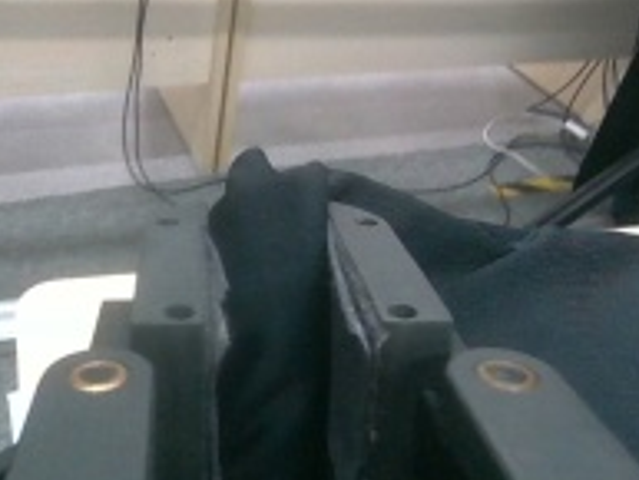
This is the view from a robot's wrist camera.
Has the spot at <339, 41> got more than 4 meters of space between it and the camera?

no

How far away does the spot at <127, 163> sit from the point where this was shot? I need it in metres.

1.58

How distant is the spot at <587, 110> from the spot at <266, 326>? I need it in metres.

2.24

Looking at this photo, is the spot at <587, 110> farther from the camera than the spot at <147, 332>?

yes

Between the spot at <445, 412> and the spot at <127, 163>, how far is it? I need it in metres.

1.59

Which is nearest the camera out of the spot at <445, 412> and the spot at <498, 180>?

spot at <445, 412>

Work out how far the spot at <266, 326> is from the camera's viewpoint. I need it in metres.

0.11

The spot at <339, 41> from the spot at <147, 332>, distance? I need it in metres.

1.57

